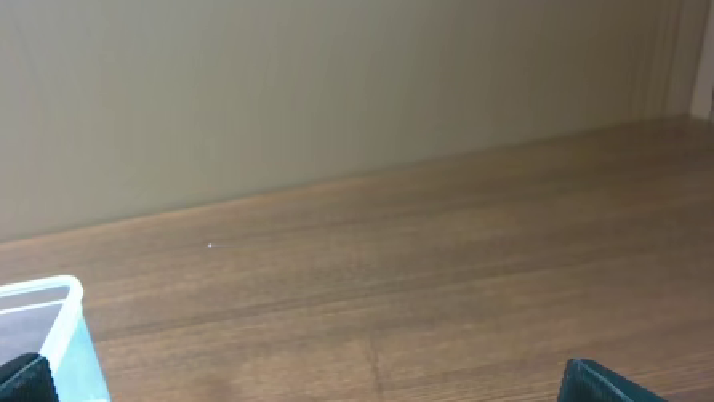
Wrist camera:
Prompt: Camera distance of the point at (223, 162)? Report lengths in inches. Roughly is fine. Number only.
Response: 23

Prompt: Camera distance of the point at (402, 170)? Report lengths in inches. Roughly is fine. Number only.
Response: 25

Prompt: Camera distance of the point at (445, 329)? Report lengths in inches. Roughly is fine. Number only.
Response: 15

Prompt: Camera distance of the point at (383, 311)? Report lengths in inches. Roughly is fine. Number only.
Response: 16

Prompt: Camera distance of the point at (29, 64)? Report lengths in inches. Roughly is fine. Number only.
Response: 20

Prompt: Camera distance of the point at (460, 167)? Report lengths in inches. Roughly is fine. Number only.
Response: 25

